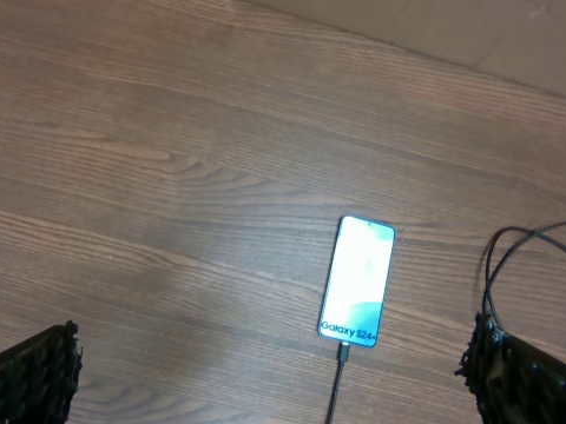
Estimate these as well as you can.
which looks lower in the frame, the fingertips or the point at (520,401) the point at (520,401)
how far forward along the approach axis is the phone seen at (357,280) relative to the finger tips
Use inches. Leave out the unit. 13.0
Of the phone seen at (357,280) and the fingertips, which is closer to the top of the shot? the phone seen at (357,280)
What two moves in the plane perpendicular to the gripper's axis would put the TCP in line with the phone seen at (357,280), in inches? right 4.8; down 8.7
